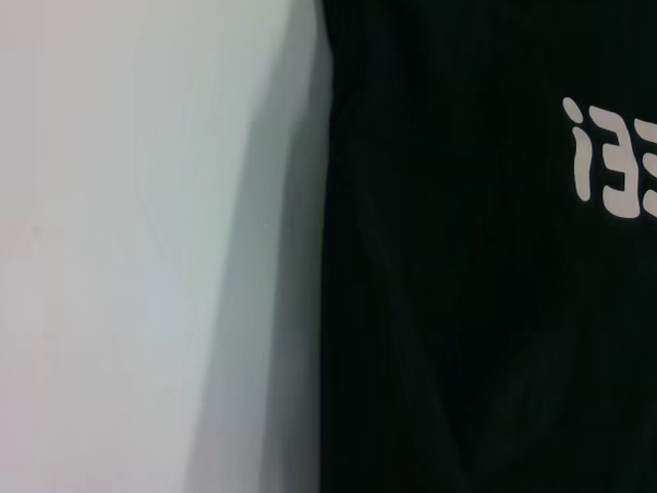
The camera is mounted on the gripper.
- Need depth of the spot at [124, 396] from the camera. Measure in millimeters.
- 158 millimeters
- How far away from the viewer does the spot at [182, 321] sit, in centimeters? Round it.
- 17 centimeters
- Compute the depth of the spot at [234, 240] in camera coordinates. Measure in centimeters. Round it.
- 18 centimeters
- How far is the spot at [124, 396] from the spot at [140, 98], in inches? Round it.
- 3 inches
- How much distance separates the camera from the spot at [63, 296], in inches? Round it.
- 6 inches
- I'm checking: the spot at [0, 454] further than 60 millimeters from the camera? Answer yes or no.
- yes
